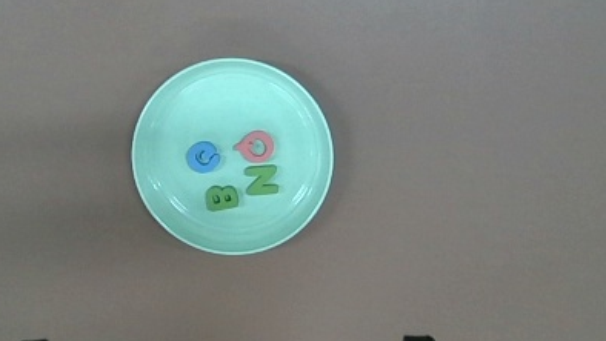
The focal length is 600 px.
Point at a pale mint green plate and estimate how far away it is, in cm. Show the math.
Position in the image: (168, 208)
Endpoints: (131, 157), (334, 157)
Size in pixels = 334 − 131 = 203 px
Real size ≈ 20.0 cm
Depth = focal length × real size / size in pixels = 600 × 20.0 / 203 = 59.1 cm
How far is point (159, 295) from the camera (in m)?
0.64
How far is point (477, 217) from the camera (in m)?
0.61
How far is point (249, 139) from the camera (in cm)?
60.3
